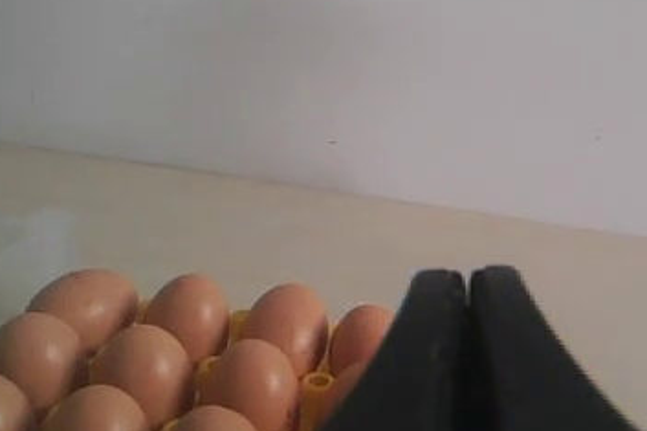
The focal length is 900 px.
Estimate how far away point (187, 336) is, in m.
0.429
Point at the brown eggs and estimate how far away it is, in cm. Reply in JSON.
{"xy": [147, 384], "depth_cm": 38.3}
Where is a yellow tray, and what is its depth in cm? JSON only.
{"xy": [314, 400], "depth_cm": 41.0}
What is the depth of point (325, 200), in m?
0.724
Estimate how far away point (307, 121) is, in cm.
72.3
